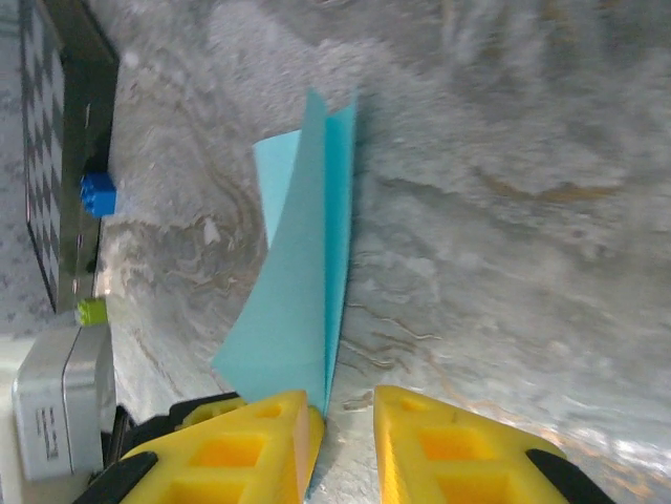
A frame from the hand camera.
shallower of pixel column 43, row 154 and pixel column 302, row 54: pixel column 302, row 54
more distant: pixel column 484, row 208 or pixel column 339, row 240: pixel column 339, row 240
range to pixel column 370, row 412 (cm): 18
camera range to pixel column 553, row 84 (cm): 11
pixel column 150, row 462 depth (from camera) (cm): 6
